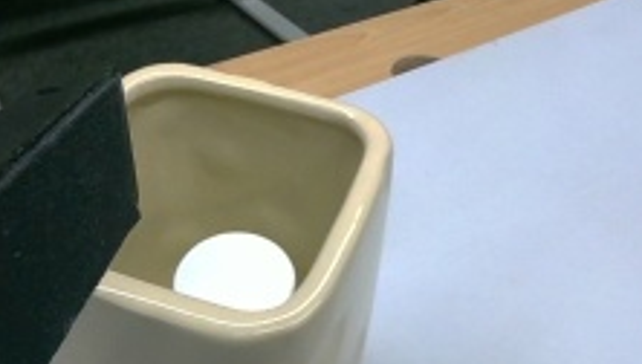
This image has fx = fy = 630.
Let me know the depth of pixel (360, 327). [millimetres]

About 185 millimetres.

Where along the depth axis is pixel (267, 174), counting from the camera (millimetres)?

About 199 millimetres.

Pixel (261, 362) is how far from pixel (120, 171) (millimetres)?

About 52 millimetres.

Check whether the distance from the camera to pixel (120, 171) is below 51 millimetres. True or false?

False.

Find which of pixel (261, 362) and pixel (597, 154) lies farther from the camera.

Pixel (597, 154).

